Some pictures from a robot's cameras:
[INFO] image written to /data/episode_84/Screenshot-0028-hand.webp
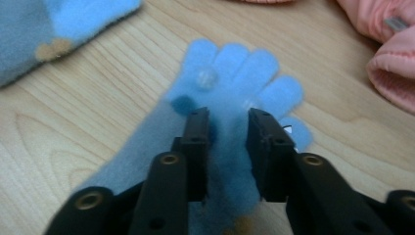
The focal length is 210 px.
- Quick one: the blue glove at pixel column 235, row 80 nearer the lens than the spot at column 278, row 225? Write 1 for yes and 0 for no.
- 0
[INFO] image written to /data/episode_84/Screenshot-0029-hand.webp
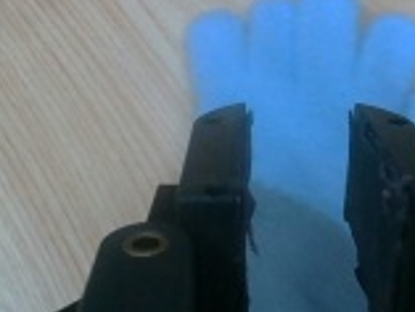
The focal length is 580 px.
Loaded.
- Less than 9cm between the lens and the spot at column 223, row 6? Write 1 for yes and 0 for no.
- 0
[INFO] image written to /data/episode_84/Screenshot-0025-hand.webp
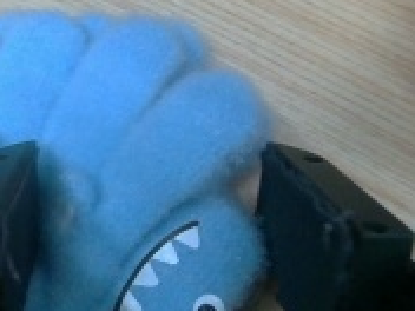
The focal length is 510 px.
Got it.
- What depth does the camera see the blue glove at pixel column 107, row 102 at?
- 9cm.
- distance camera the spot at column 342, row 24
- 14cm.
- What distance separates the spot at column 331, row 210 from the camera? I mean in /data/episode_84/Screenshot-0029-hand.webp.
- 15cm.
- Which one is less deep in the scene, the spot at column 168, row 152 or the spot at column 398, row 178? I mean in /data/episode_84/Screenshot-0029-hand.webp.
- The spot at column 398, row 178.
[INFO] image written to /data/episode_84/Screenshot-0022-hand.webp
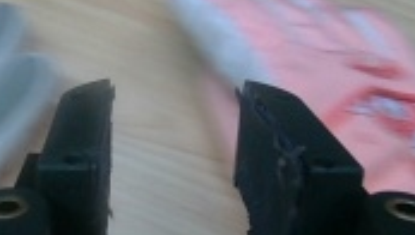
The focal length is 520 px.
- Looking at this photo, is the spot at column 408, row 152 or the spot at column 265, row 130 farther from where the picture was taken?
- The spot at column 408, row 152.
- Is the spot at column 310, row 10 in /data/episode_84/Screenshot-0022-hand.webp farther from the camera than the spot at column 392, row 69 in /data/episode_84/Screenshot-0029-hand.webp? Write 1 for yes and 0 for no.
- 1
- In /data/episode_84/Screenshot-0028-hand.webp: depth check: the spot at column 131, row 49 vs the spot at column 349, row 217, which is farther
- The spot at column 131, row 49.
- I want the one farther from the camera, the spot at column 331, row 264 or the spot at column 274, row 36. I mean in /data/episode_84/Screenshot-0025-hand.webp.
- The spot at column 274, row 36.
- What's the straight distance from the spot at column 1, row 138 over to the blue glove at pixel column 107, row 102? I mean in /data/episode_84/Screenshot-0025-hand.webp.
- 2cm.
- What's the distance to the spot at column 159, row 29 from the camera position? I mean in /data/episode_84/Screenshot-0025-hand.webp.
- 10cm.
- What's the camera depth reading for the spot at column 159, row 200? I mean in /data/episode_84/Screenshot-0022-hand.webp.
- 22cm.
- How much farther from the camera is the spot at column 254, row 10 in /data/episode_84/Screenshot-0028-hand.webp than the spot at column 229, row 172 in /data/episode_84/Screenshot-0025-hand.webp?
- 7cm.
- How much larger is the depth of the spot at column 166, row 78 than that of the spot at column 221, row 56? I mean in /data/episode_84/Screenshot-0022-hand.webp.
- 5cm.
